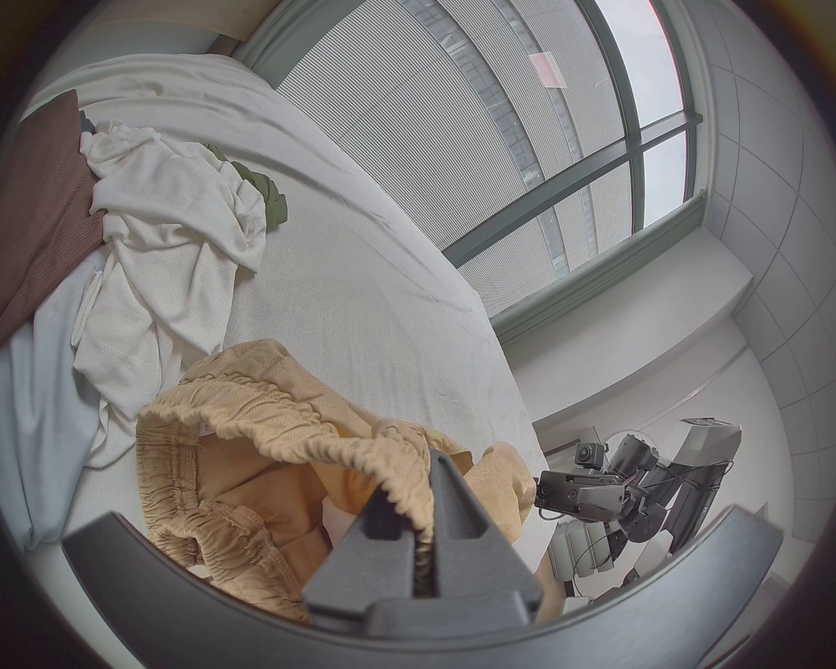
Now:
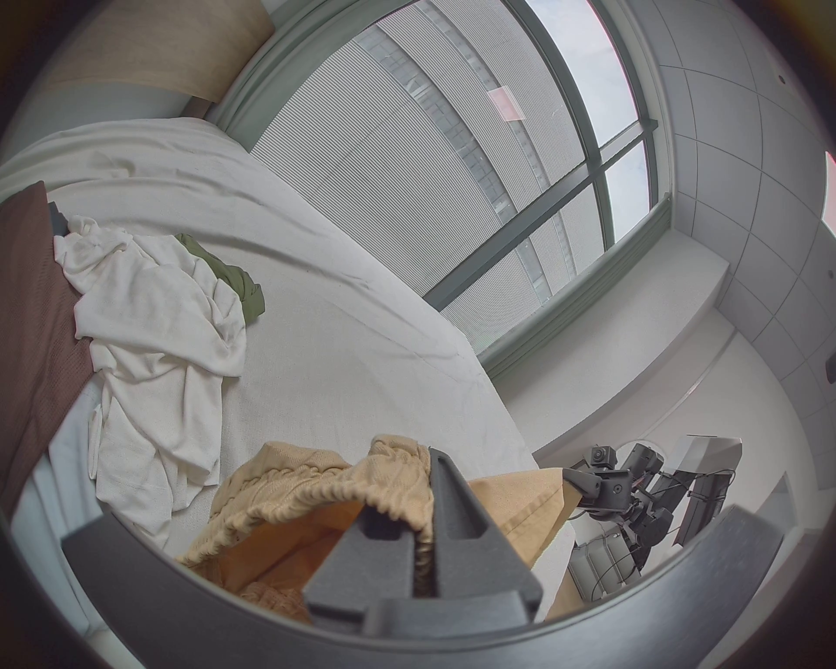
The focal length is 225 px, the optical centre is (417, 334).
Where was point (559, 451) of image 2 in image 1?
[555, 426]
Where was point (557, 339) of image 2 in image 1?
[569, 316]
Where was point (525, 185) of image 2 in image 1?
[558, 157]
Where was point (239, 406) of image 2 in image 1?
[250, 302]
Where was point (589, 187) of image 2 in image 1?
[625, 165]
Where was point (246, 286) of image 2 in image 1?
[271, 192]
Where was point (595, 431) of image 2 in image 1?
[593, 414]
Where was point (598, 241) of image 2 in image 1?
[626, 224]
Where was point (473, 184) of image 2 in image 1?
[504, 143]
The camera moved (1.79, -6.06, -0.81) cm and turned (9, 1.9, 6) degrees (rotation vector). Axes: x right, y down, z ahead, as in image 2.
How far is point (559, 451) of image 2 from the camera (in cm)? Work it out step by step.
Same point in image 1: (555, 426)
Lens distortion: too large to triangulate
Depth ≈ 191.4 cm
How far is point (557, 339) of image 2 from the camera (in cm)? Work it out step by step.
Same point in image 1: (569, 316)
Lens distortion: too large to triangulate
Depth ≈ 186.8 cm
